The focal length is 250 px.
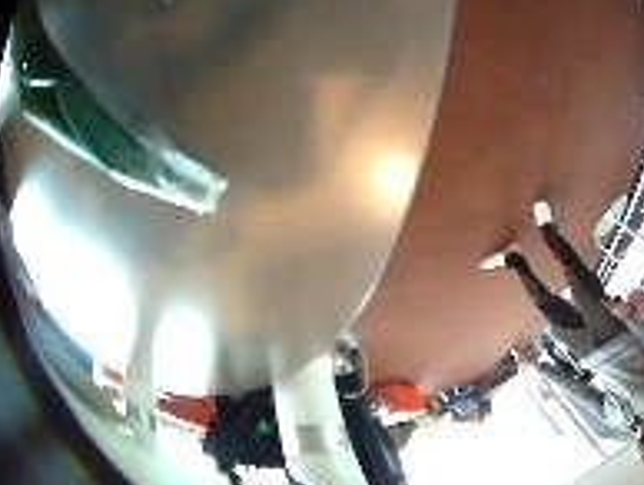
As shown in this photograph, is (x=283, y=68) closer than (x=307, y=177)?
Yes

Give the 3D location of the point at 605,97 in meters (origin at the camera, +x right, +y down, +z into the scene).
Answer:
(1.584, -0.732, 0.605)

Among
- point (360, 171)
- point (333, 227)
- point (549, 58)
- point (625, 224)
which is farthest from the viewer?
point (625, 224)

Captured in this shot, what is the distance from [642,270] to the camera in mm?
1360

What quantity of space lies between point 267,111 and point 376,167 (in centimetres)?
5.1

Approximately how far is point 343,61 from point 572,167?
5.899ft

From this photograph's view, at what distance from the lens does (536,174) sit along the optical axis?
100.1cm

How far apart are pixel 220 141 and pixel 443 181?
1.11m

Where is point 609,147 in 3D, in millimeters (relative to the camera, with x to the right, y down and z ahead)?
(1948, -504, 853)

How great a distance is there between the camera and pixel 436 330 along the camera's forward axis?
2.09m

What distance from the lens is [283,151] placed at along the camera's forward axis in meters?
0.10

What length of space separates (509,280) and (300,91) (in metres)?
2.29

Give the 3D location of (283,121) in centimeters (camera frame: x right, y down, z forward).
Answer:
(-1.7, -4.3, 9.2)

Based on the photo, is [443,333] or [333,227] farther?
[443,333]

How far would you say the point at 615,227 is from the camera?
1635 mm

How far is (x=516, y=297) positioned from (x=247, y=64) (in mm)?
2743

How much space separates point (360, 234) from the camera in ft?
0.44

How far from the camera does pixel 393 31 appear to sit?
2.55 inches

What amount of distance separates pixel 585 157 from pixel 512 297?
5.021 feet

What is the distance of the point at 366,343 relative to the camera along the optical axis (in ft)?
6.63

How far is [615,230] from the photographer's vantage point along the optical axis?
1657mm

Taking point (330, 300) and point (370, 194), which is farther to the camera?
point (330, 300)

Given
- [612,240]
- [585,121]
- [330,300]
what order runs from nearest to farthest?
[330,300], [585,121], [612,240]
